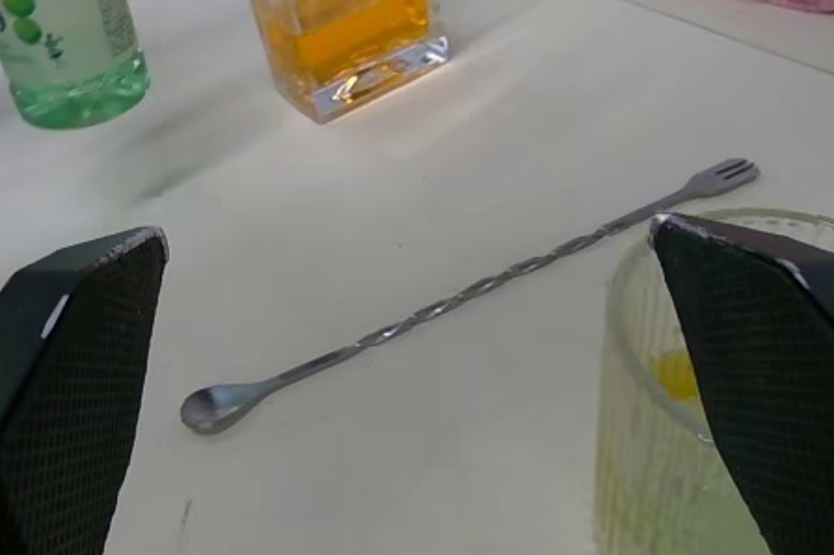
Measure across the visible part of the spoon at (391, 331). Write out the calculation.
True size ≈ 25.1 cm
Edge pixels: (184, 422), (758, 172)
Size in the image = sqrt((758 - 184)^2 + (422 - 172)^2) = 626 px
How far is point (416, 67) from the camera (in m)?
0.409
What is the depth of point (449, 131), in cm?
37.1
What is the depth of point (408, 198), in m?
0.336
